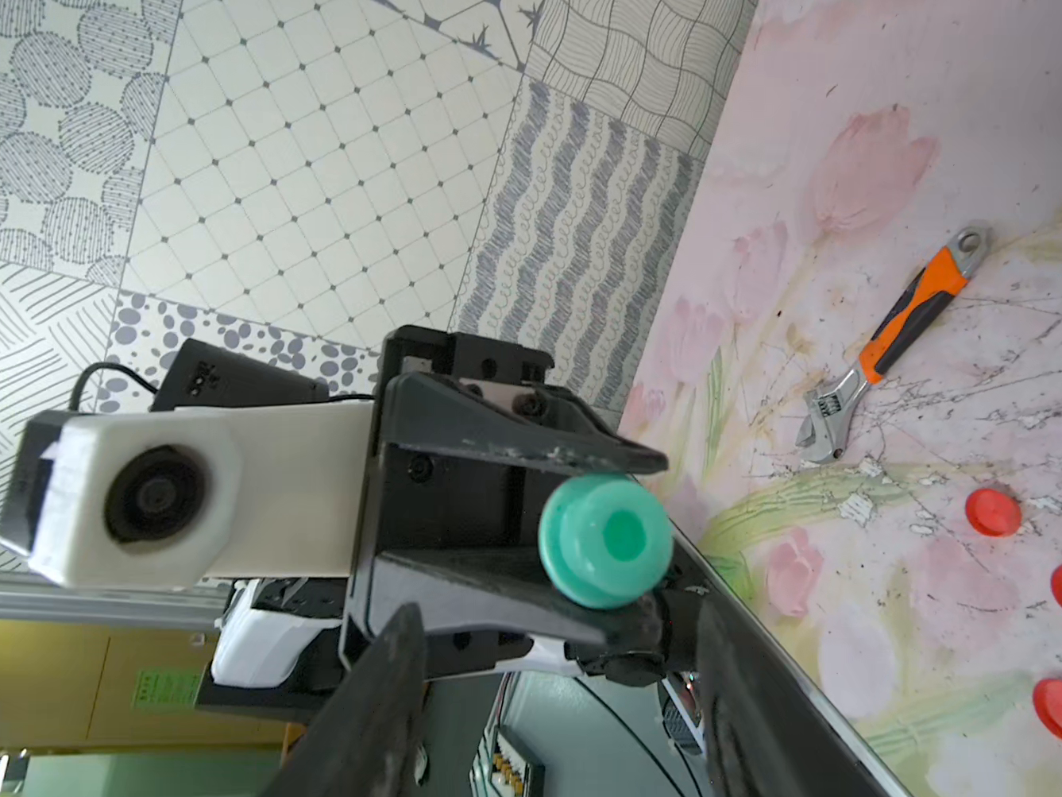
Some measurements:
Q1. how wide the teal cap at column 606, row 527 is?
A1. 1.0 inches

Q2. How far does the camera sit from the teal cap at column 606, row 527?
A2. 3.7 inches

